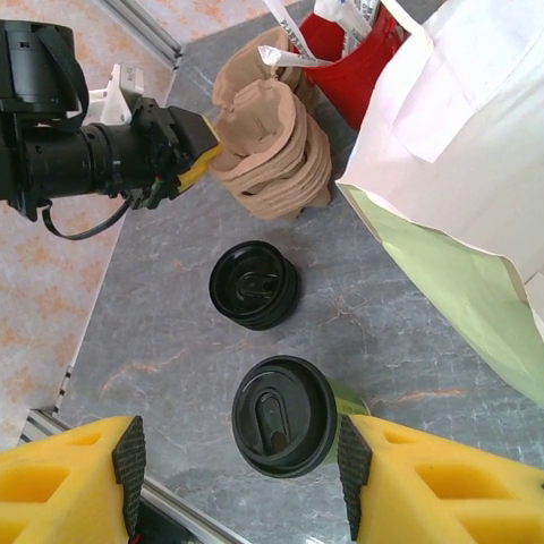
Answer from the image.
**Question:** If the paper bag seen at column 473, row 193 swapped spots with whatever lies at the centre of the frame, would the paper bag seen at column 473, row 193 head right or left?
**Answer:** left

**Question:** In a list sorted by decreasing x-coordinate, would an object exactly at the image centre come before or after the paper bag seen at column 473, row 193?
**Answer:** after

